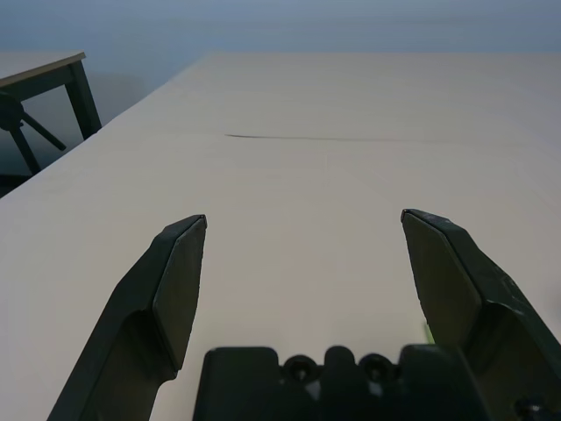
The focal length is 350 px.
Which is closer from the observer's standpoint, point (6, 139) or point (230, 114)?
point (230, 114)

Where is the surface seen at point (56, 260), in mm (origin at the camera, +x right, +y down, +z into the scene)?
(-168, 37, 256)

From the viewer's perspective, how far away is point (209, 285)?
0.766 ft

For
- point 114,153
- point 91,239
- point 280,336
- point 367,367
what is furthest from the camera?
point 114,153

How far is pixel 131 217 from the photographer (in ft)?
0.986

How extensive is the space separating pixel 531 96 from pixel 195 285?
0.655 m

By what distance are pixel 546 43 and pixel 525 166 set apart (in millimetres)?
656

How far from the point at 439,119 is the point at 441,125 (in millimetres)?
26

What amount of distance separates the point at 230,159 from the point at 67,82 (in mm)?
1085

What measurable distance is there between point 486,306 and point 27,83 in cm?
129.4

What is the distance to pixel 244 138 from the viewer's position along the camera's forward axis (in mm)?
441

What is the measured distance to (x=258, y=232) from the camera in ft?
0.920

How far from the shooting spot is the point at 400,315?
21.2 cm

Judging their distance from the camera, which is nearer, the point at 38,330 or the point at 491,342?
the point at 491,342

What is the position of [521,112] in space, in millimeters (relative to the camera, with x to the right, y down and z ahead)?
(348, -144, 499)

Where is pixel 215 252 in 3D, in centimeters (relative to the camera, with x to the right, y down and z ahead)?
(-5.0, 3.0, 26.2)

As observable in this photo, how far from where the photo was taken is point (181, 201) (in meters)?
0.320

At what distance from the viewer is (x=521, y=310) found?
0.074 meters

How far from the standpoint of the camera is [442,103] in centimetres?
53.9

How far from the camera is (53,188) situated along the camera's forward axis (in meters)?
0.345

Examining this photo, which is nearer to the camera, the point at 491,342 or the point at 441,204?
the point at 491,342

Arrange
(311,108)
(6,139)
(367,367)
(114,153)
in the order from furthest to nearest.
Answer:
(6,139) → (311,108) → (114,153) → (367,367)

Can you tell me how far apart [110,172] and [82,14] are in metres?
1.064
